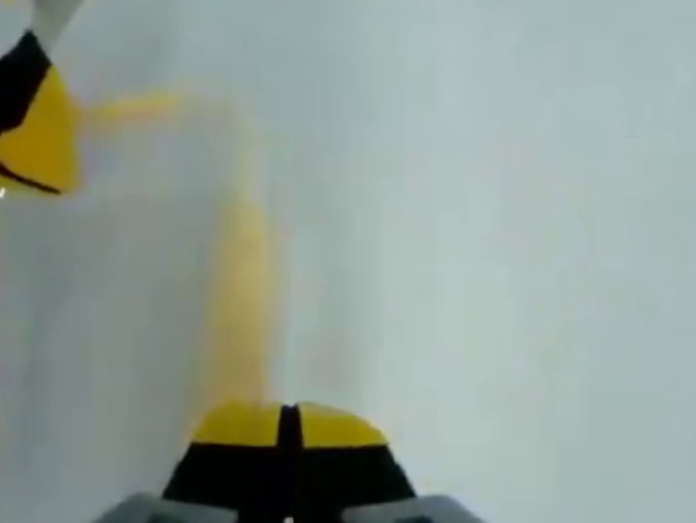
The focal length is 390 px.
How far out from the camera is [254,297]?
6.80 inches

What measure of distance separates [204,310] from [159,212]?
62 mm

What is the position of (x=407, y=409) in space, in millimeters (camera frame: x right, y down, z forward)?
(27, 63, 156)

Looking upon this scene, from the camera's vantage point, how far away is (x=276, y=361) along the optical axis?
16.5 centimetres

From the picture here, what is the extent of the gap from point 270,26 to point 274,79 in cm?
5.2

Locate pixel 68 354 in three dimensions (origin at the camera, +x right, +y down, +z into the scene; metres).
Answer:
(-0.154, 0.056, 0.170)

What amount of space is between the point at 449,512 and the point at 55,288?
0.755ft

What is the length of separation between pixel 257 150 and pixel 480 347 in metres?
0.15

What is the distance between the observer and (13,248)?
191 mm

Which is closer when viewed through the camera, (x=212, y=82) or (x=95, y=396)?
(x=95, y=396)

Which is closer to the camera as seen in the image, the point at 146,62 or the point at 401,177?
the point at 401,177

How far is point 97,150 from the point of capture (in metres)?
0.20

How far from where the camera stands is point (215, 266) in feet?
0.58

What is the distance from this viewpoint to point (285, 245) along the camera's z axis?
178 mm

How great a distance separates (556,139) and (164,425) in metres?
0.25

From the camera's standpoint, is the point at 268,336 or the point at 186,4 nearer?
the point at 268,336

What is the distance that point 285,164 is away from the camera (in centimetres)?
18.9

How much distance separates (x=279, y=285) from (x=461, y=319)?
0.274 ft

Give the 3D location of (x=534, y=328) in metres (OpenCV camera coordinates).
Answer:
(0.086, 0.031, 0.160)

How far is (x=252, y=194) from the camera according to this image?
7.33 inches

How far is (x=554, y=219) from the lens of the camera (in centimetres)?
17.2
